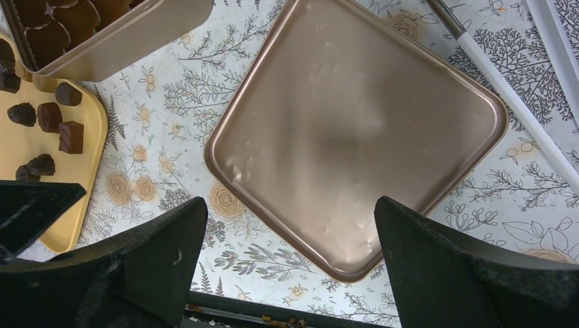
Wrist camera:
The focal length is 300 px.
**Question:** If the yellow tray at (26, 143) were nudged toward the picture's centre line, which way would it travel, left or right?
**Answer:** right

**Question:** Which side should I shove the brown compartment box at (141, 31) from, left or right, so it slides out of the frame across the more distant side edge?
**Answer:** left

